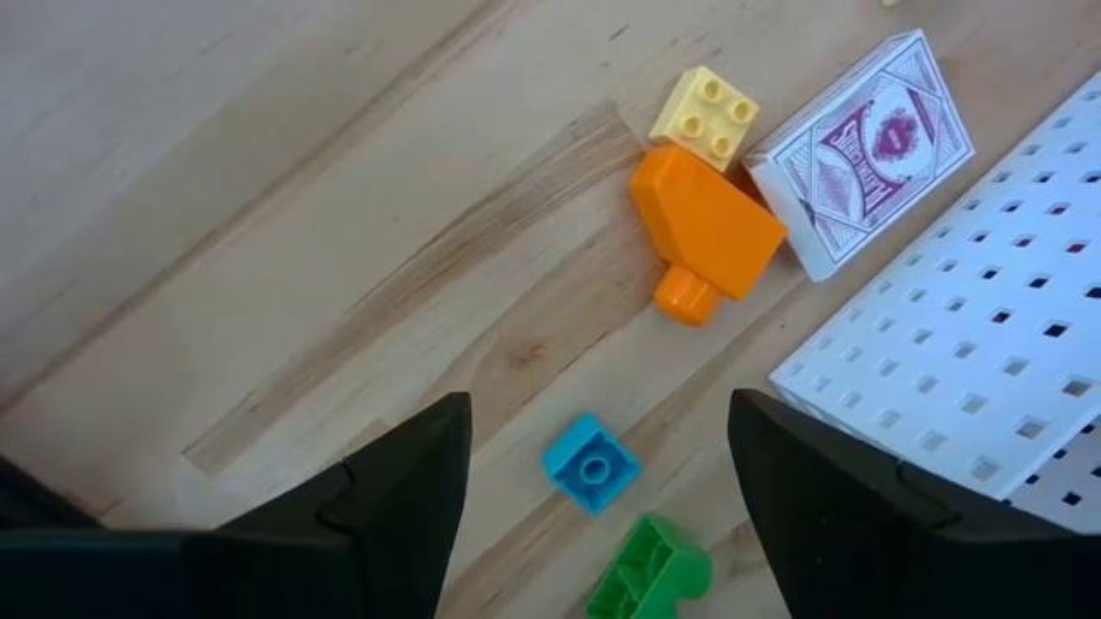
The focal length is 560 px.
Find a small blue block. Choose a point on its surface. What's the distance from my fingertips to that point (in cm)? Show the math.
Where the fingertips would meet: pixel (607, 412), depth ≈ 11.0 cm
Small blue block: pixel (590, 465), depth ≈ 25.3 cm
Forward = object depth − fingertip depth = 25.3 − 11.0 = 14.3 cm
Right of the fingertips ≈ 0.6 cm
Down from the fingertips ≈ 4.9 cm
Distance = √(forward² + right² + down²) = √(14.3² + 0.6² + 4.9²) = 15.1 cm
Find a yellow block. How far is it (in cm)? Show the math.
Pixel: (704, 112)
Edge pixels: (669, 98), (742, 140)
Apparent size = √((742 − 669)² + (140 − 98)²) = 84 px
Actual size ≈ 3.5 cm
Depth = focal length × actual size ÷ apparent size = 560 × 3.5 ÷ 84 = 23.3 cm
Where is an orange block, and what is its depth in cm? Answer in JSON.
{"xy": [706, 232], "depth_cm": 22.7}
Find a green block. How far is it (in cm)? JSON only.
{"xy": [651, 564], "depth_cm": 26.9}
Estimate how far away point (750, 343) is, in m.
0.277
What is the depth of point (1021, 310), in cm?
21.0
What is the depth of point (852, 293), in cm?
28.1
